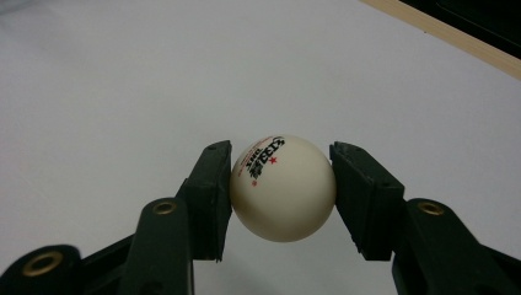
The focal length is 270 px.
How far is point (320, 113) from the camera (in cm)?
23.7
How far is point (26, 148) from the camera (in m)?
0.19
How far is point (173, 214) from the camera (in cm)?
6.6
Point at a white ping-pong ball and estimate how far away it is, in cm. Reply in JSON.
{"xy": [283, 187], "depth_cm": 8.4}
